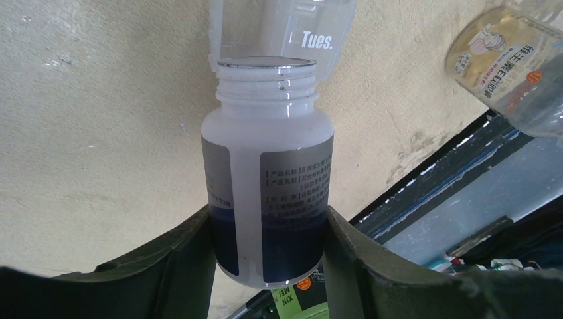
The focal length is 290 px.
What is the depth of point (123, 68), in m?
0.12
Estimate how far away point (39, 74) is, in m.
0.11
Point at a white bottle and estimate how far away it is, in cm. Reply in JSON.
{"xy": [266, 133], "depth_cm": 9.0}
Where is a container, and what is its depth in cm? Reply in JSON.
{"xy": [505, 54], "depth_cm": 16.1}
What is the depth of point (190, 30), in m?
0.12
